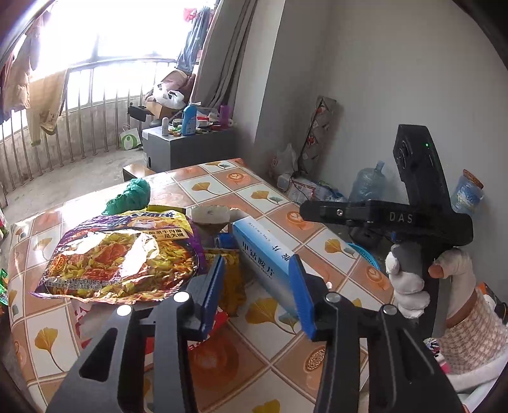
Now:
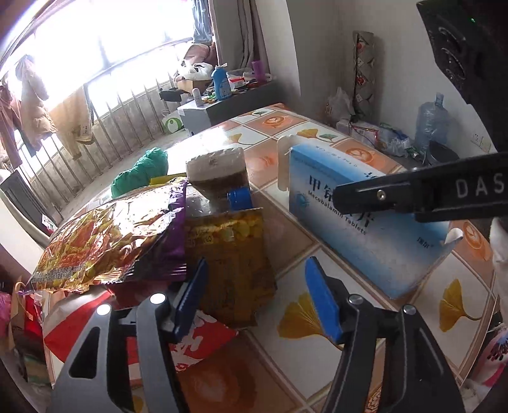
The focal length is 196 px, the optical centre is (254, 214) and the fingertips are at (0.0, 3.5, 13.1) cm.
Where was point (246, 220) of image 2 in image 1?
[231, 255]
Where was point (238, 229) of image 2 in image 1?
[228, 259]
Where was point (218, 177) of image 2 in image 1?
[212, 223]
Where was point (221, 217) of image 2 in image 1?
[218, 250]
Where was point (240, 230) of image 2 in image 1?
[229, 259]
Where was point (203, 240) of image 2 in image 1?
[209, 259]
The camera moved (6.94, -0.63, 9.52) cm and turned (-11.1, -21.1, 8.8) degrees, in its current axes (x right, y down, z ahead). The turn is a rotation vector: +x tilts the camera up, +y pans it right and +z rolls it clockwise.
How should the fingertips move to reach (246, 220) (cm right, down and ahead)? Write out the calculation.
Match in image 1: (231, 255)
Lens distortion: small
Corrected for the turn = (231, 255) rotated by (11.1, 21.1, -8.8) degrees = (308, 214)
Parallax in x = 308 - 246 = 62 px
Pixels from centre = 308 - 254 = 54 px
Depth = (focal length · move right - pixels from centre · move ahead) / parallax = (196 · 6.94 - 54 · 9.52) / 62 = (1360.24 - 514.08) / 62 = 846.16 / 62 = 13.6 cm
Right of the camera = (x - centre x) · depth / focal length = (246 - 254) · 13.6 / 196 = -0.6 cm
Down from the camera = (y - centre y) · depth / focal length = (220 - 214) · 13.6 / 196 = 0.4 cm
From the fingertips = (right, down, depth) - fingertips = (-0.6, 0.4, 13.6) - (0.0, 3.5, 13.1) = (-0.6, -3.1, 0.5) cm
Between the fingers? no
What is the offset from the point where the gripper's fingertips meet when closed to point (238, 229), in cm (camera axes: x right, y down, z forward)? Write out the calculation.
Match in image 1: (228, 259)
Lens distortion: small
Corrected for the turn = (228, 259) rotated by (11.1, 21.1, -8.8) degrees = (305, 218)
Parallax in x = 305 - 238 = 67 px
Pixels from centre = 305 - 254 = 51 px
Depth = (focal length · move right - pixels from centre · move ahead) / parallax = (196 · 6.94 - 51 · 9.52) / 67 = (1360.24 - 485.52) / 67 = 874.72 / 67 = 13.1 cm
Right of the camera = (x - centre x) · depth / focal length = (238 - 254) · 13.1 / 196 = -1.1 cm
Down from the camera = (y - centre y) · depth / focal length = (229 - 214) · 13.1 / 196 = 1.0 cm
From the fingertips = (right, down, depth) - fingertips = (-1.1, 1.0, 13.1) - (0.0, 3.5, 13.1) = (-1.1, -2.5, 0.0) cm
Between the fingers? no
